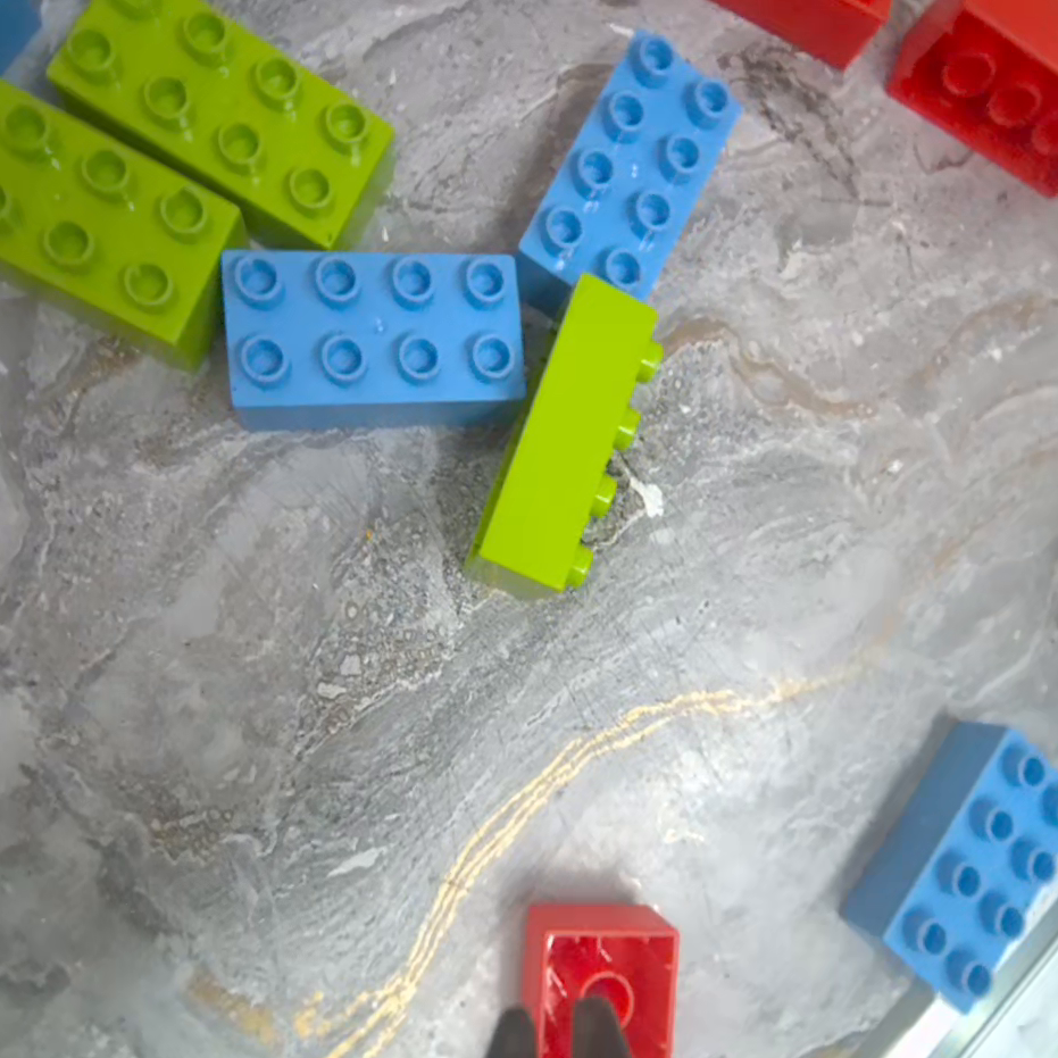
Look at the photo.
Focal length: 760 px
(1) If a tool sweeps the green brick at (155,69) rightward in the camera image, does the green brick at (155,69) get closer to the red lego at (1010,69)? Return JSON.
Solution: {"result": "yes"}
(2) If this photo were mirrored left-to-right, would the green brick at (155,69) appear on the right or left of the red lego at (1010,69)? Return JSON.
Solution: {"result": "right"}
